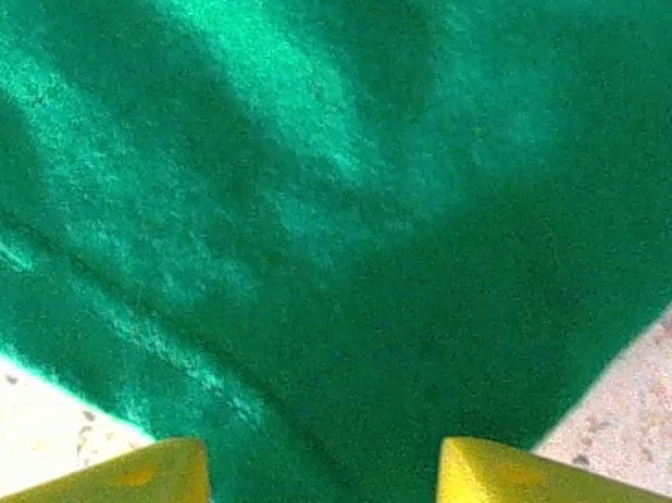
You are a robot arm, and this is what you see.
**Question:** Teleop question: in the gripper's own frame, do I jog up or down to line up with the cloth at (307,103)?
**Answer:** up

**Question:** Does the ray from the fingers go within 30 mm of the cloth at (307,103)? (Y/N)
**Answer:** N

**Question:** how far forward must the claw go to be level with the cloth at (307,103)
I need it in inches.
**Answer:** 1.2

